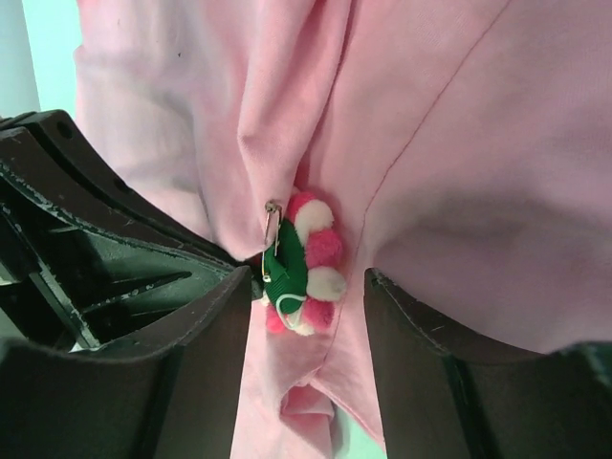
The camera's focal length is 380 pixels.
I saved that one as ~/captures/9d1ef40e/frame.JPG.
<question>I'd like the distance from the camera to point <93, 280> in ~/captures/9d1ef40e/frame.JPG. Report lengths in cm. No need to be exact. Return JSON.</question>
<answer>{"result_cm": 17}</answer>
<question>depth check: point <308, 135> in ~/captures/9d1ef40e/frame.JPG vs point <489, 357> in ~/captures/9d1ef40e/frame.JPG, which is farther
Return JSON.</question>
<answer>{"result": "point <308, 135> in ~/captures/9d1ef40e/frame.JPG"}</answer>
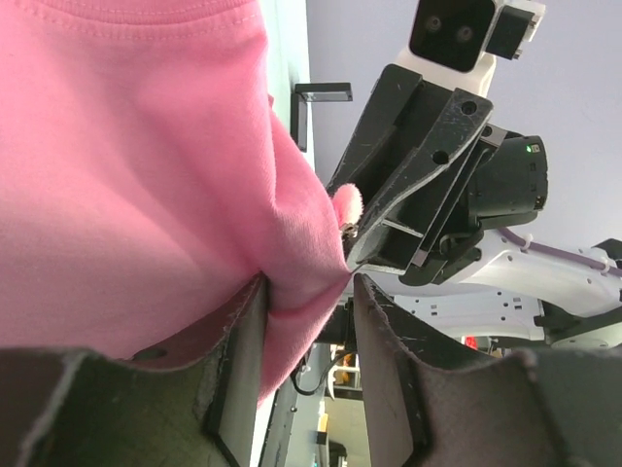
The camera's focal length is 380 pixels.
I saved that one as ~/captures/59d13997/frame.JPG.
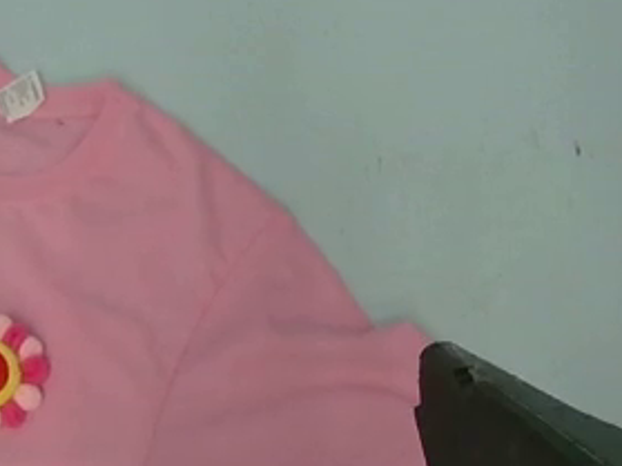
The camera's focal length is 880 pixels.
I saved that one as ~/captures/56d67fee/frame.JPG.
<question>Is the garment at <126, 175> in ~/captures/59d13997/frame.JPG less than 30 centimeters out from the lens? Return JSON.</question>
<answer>{"result": true}</answer>
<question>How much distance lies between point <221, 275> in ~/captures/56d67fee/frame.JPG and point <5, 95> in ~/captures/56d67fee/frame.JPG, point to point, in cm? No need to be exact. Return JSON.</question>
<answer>{"result_cm": 21}</answer>
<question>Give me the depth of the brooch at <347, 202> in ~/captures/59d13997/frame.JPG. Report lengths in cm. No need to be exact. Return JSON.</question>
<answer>{"result_cm": 15}</answer>
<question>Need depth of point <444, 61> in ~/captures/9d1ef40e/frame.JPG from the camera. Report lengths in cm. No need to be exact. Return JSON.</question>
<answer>{"result_cm": 11}</answer>
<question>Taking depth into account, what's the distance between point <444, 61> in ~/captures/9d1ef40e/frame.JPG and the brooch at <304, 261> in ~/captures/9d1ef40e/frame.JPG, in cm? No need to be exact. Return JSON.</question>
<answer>{"result_cm": 9}</answer>
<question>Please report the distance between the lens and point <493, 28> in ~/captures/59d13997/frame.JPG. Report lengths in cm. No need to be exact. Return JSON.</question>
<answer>{"result_cm": 21}</answer>
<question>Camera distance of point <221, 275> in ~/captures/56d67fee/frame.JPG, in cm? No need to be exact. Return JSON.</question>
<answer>{"result_cm": 51}</answer>
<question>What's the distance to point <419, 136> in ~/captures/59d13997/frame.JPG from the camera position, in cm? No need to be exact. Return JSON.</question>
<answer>{"result_cm": 20}</answer>
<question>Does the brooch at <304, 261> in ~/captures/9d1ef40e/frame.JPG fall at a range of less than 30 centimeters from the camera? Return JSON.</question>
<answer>{"result": true}</answer>
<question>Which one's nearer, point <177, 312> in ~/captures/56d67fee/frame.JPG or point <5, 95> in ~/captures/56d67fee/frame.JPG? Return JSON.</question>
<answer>{"result": "point <177, 312> in ~/captures/56d67fee/frame.JPG"}</answer>
